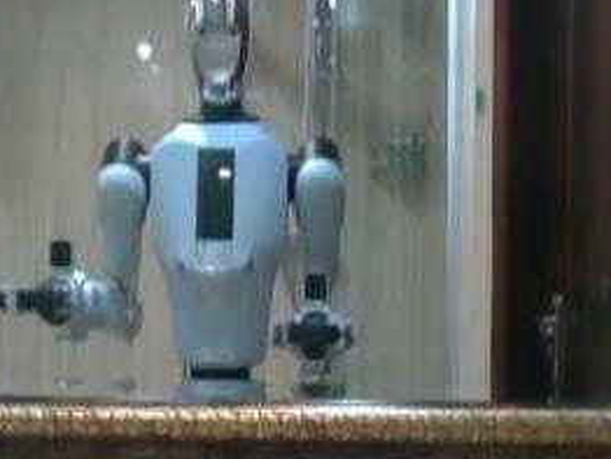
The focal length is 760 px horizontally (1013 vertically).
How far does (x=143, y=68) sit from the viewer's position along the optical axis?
10.177 ft

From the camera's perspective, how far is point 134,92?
10.150 feet

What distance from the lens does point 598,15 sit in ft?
5.064

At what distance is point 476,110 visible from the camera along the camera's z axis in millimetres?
2218

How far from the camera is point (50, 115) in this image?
3.076 m

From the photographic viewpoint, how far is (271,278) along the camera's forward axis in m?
1.521

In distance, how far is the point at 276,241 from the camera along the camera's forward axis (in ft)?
4.888

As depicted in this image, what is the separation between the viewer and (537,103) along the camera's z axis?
178.5 centimetres

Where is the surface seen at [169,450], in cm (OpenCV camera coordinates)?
(-12.7, 15.5, 69.5)

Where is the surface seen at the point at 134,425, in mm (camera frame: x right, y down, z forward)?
(-156, 135, 683)

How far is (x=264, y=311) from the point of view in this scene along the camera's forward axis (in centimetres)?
151.7

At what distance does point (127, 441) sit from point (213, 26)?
2.990 ft

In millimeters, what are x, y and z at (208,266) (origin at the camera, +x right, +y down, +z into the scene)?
(-186, 57, 1458)
